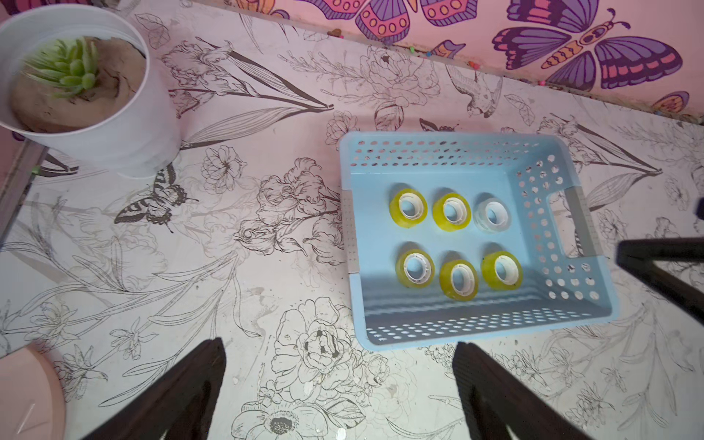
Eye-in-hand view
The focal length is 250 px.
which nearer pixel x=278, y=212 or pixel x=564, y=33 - Pixel x=278, y=212.
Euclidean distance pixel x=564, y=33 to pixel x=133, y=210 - 0.670 m.
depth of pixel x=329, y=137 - 0.362 m.
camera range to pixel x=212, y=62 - 0.366 m.
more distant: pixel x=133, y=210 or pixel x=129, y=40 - Pixel x=133, y=210.
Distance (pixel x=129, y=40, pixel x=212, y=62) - 0.128 m.
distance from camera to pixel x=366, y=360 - 0.291 m.
